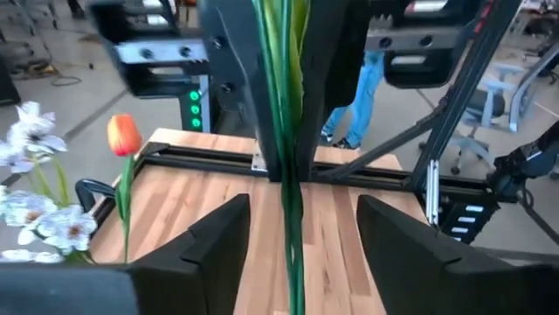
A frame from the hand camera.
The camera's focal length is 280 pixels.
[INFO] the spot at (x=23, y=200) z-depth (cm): 22.0
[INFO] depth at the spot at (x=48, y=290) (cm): 3.5
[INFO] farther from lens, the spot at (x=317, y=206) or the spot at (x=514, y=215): spot at (x=514, y=215)
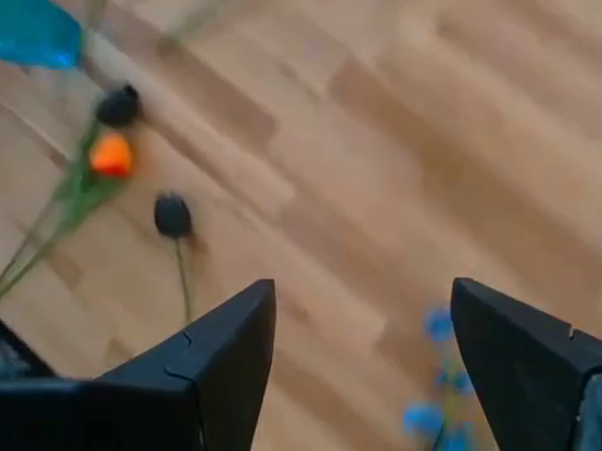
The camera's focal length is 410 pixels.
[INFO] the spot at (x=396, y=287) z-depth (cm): 36.7
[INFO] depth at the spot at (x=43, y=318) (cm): 50.6
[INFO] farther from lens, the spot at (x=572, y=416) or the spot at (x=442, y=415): spot at (x=442, y=415)
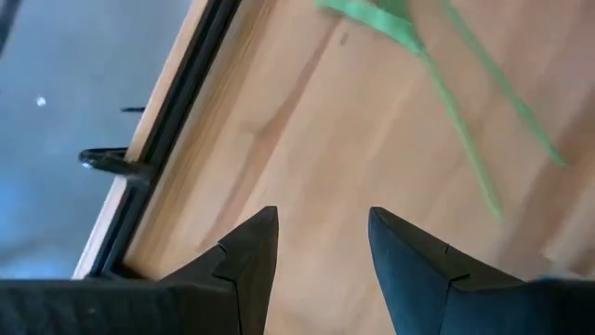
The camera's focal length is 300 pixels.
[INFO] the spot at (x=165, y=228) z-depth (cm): 32.2
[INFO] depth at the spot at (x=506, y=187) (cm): 27.7
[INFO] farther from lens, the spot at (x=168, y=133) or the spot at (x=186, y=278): spot at (x=168, y=133)
